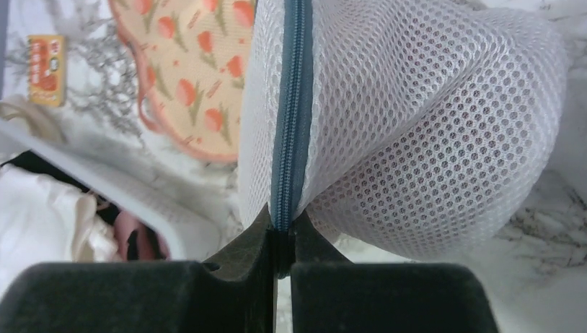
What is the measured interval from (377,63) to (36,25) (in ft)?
2.028

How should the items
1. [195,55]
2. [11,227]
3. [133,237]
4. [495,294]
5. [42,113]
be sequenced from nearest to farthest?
[495,294]
[133,237]
[195,55]
[11,227]
[42,113]

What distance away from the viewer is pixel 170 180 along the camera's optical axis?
395 mm

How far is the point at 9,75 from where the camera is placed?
54.7cm

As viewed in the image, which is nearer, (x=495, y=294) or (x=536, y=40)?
(x=536, y=40)

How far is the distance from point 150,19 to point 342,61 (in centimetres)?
32.6

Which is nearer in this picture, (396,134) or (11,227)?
(396,134)

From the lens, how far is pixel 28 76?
0.503m

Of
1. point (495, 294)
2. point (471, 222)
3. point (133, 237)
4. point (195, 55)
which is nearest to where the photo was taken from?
point (471, 222)

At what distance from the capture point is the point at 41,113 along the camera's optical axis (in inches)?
19.27

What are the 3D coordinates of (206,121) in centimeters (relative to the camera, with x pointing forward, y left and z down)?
(33.4, 9.2, -4.8)

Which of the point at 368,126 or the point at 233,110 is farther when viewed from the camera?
the point at 233,110

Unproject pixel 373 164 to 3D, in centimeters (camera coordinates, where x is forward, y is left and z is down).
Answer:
(13.8, -3.5, -0.1)

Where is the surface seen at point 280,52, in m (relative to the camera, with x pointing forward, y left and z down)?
(0.110, 0.004, -0.040)

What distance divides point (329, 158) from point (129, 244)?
0.830ft

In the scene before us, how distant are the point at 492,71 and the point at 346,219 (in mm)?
90

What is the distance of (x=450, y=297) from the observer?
3.1cm

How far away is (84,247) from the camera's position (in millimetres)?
352

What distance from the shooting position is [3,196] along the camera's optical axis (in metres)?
0.379

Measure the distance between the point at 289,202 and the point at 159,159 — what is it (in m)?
0.338

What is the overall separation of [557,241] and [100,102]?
1.776 feet

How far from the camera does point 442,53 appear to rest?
0.420ft

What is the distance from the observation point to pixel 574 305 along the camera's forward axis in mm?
226
